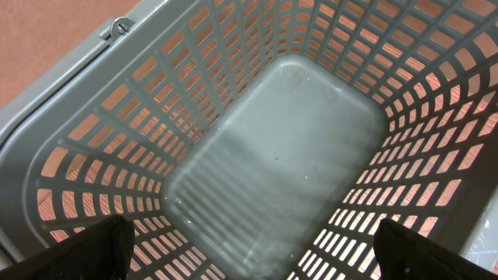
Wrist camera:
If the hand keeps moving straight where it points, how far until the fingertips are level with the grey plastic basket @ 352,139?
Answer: 0.309 m
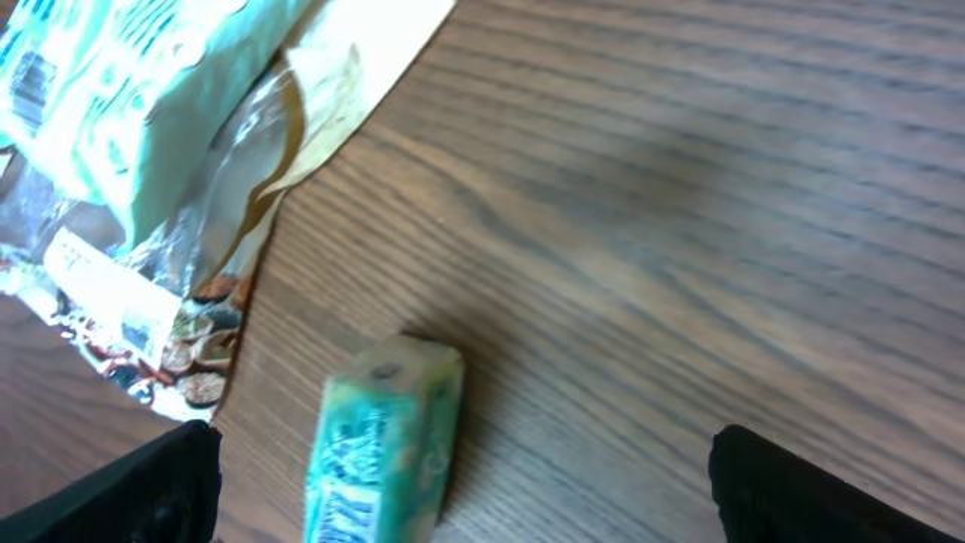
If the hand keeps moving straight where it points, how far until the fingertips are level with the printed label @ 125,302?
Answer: 0.082 m
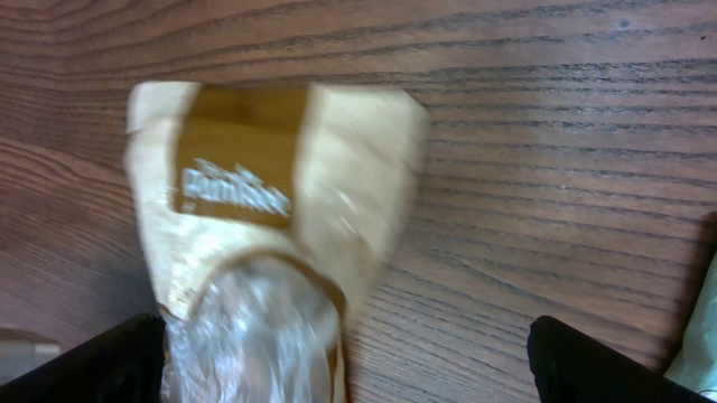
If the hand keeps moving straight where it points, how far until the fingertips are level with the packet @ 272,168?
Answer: 0.082 m
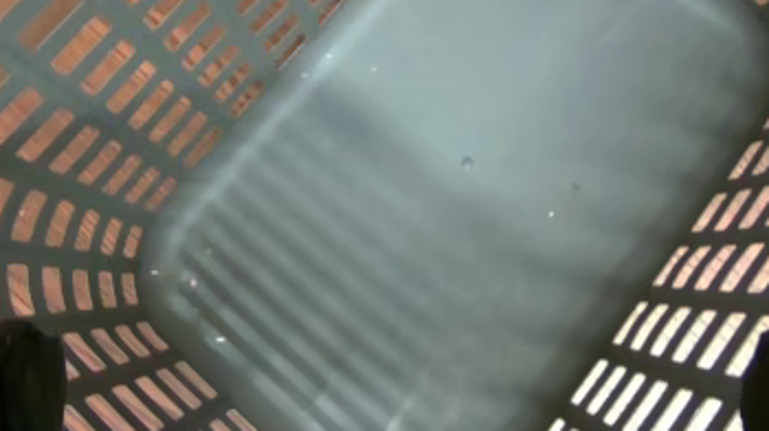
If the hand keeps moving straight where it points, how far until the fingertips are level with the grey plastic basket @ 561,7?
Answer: 0.353 m
